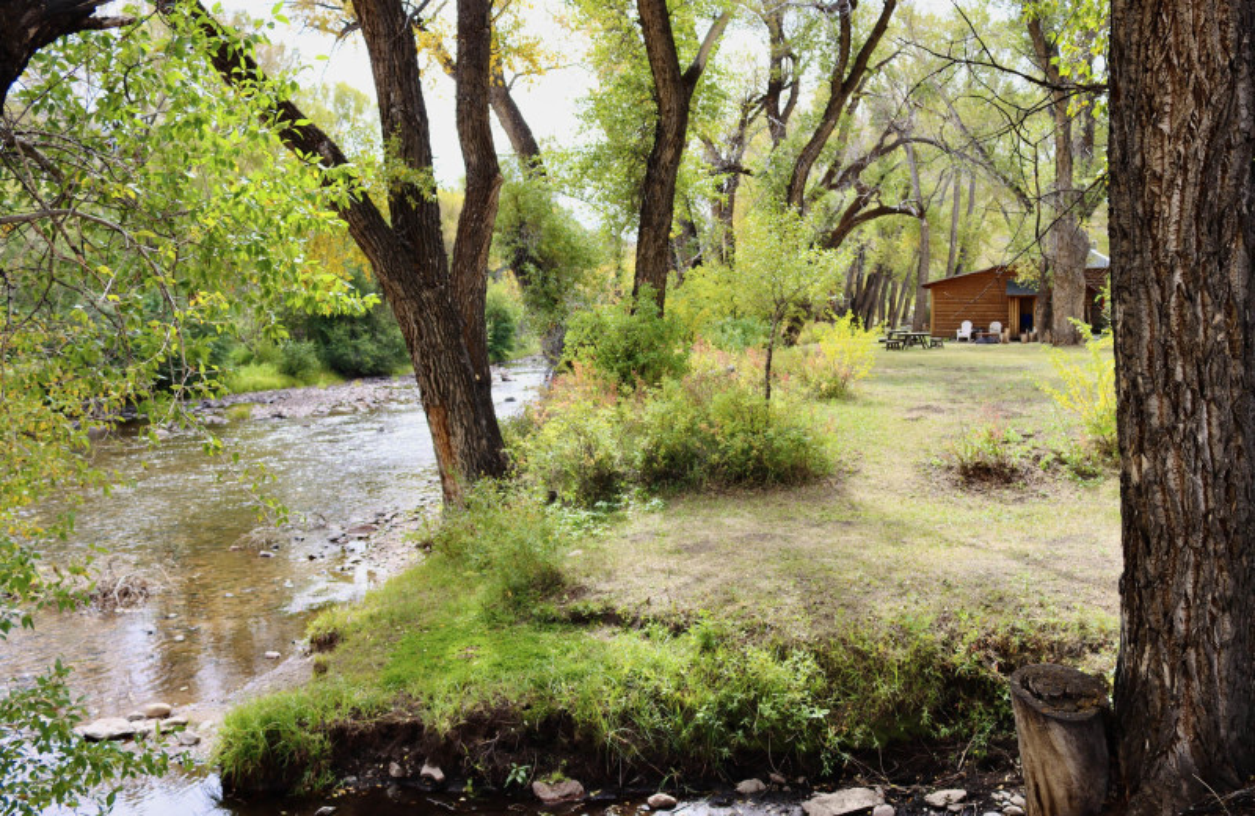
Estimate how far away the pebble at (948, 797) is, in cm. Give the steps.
Opposite edges: (925, 802), (966, 794)
Real size ≈ 20.7 cm
Size in pixels = √((966 - 925)² + (802 - 794)²) = 42 px
Focal length ≈ 800 px
Distance from the camera = focal length × real size / size in pixels = 800 × 20.7 / 42 = 394.3 cm
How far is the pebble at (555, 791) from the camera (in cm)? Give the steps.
Opposite edges: (533, 793), (584, 789)
Real size ≈ 27.6 cm
Size in pixels = √((584 - 533)² + (793 - 789)²) = 51 px
Distance from the camera = focal length × real size / size in pixels = 800 × 27.6 / 51 = 432.9 cm
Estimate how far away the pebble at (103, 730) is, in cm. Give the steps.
Opposite edges: (76, 730), (136, 727)
Real size ≈ 37.8 cm
Size in pixels = √((136 - 76)² + (730 - 727)²) = 60 px
Distance from the camera = focal length × real size / size in pixels = 800 × 37.8 / 60 = 504.0 cm
